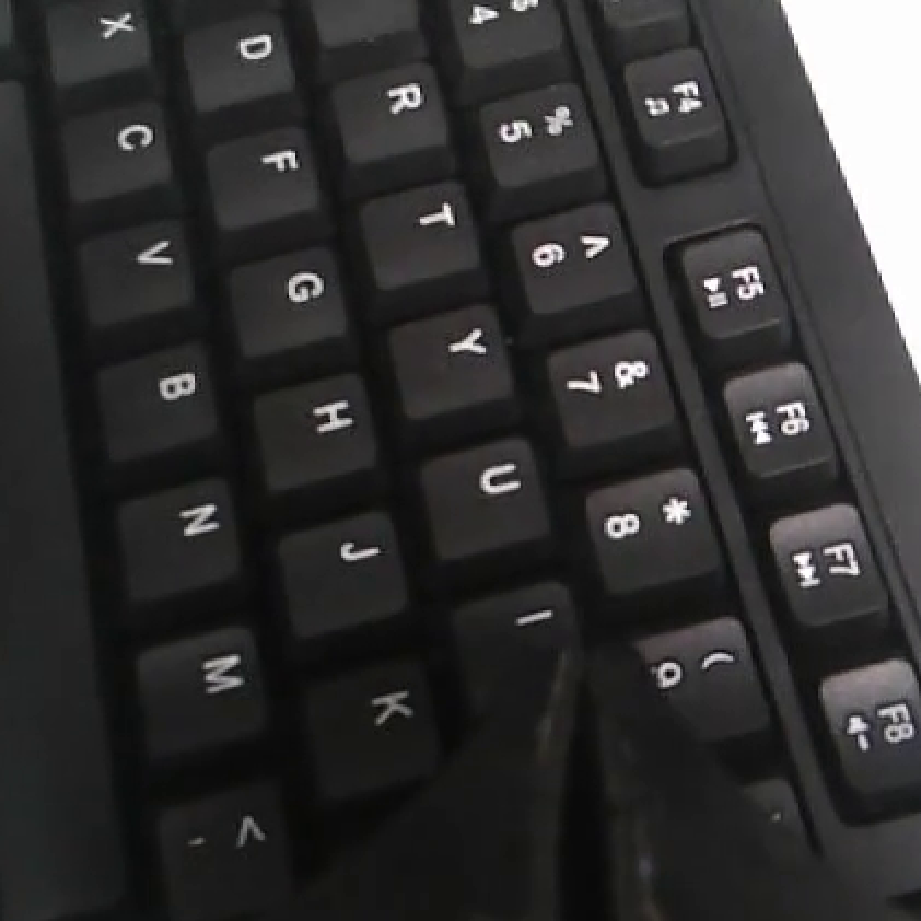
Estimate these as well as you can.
Vertical direction from the tool axis to the keyboard @ (309, 438) in wrist view: up
the keyboard @ (309, 438) side relative to gripper (left/right): left
